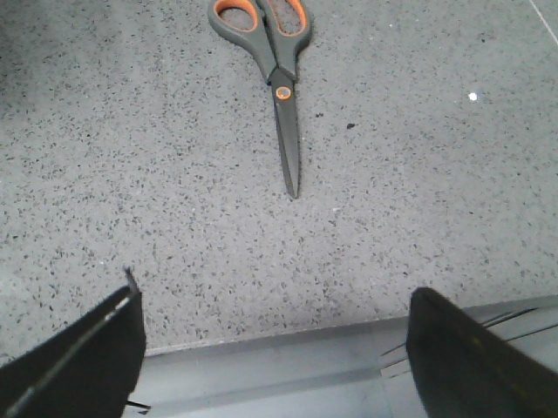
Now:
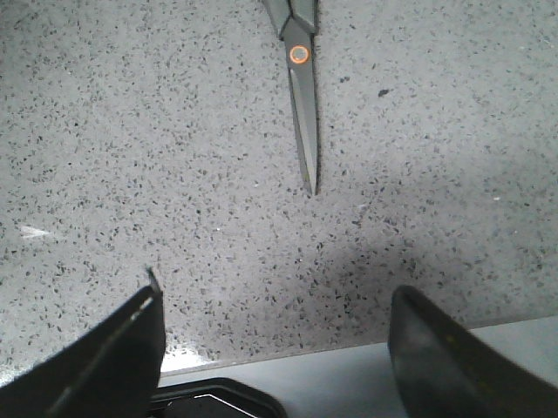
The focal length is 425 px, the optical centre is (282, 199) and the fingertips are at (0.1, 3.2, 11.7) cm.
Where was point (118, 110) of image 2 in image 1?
[127, 126]
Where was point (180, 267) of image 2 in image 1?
[174, 255]
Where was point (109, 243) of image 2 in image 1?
[108, 232]
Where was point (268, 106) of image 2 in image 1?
[257, 130]
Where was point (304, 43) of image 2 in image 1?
[288, 85]
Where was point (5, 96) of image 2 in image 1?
[26, 110]
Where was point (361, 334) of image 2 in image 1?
[339, 316]
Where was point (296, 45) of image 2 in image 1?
[281, 86]
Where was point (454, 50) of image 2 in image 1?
[404, 100]
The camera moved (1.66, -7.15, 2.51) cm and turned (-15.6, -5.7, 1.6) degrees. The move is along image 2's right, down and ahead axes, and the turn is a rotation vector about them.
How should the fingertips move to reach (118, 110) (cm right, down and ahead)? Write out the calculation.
In image 1: (127, 126)
Lens distortion: small
With the camera's turn undone = (127, 126) rotated by (15.6, 5.7, -1.6) degrees = (159, 7)
Shift in y = 7 − 110 = -103 px
Pixels from centre = 7 − 199 = -192 px
Depth = (focal length × move down − pixels from centre × move ahead) / shift = (425 × (-7.15) − (-192) × 2.51) / (-103) = (-3038.75 − (-481.92)) / (-103) = -2556.83 / (-103) = 24.8 cm
Right of the camera = (x − centre x) × depth / focal length = (118 − 282) × 24.8 / 425 = -9.6 cm
Down from the camera = (y − centre y) × depth / focal length = (110 − 199) × 24.8 / 425 = -5.2 cm
Offset = (right, down, depth) − fingertips = (-9.6, -5.2, 24.8) − (0.1, 3.2, 11.7) = (-9.7, -8.4, 13.1) cm
Would closing now pinch that exact spot? no
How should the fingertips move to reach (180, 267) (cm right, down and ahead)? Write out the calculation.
In image 1: (174, 255)
Lens distortion: small
With the camera's turn undone = (174, 255) rotated by (15.6, 5.7, -1.6) degrees = (218, 141)
Shift in y = 141 − 267 = -126 px
Pixels from centre = 141 − 199 = -58 px
Depth = (focal length × move down − pixels from centre × move ahead) / shift = (425 × (-7.15) − (-58) × 2.51) / (-126) = (-3038.75 − (-145.58)) / (-126) = -2893.17 / (-126) = 23.0 cm
Right of the camera = (x − centre x) × depth / focal length = (180 − 282) × 23.0 / 425 = -5.5 cm
Down from the camera = (y − centre y) × depth / focal length = (267 − 199) × 23.0 / 425 = 3.7 cm
Offset = (right, down, depth) − fingertips = (-5.5, 3.7, 23.0) − (0.1, 3.2, 11.7) = (-5.6, 0.5, 11.3) cm
Would closing now pinch that exact spot? no
